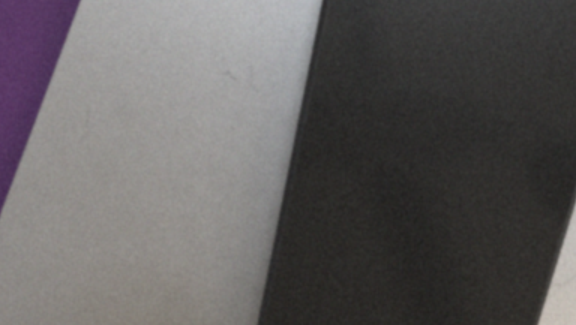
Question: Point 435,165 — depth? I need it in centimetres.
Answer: 18.2 centimeters

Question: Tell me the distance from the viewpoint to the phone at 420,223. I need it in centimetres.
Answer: 18.6 centimeters

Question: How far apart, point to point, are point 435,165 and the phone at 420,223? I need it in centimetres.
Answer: 1.6 centimeters

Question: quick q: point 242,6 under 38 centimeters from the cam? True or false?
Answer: true

